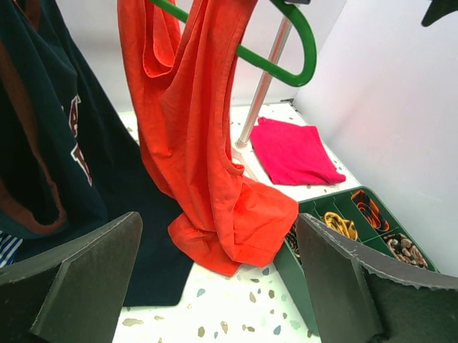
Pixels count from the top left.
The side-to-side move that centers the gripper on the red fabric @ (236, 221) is 0.015 metres right.
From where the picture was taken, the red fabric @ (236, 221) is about 0.495 metres away.
